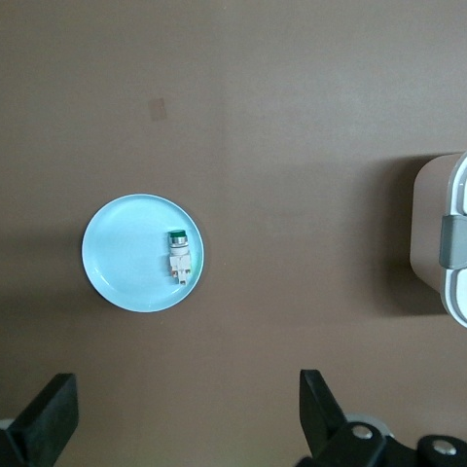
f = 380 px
With respect to the grey latch, the blue plate seen at (125, 252) is positioned to the left in the frame.
Gripper direction (vertical, image) to get closer to the grey latch: up.
